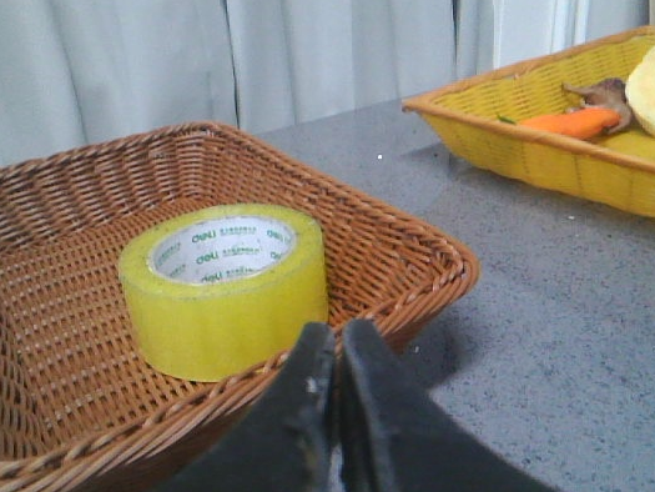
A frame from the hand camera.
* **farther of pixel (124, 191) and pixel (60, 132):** pixel (60, 132)
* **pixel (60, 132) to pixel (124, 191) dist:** 6.2 in
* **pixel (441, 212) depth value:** 19.7 in
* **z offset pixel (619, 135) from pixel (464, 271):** 12.1 in
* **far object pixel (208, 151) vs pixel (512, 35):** pixel (512, 35)
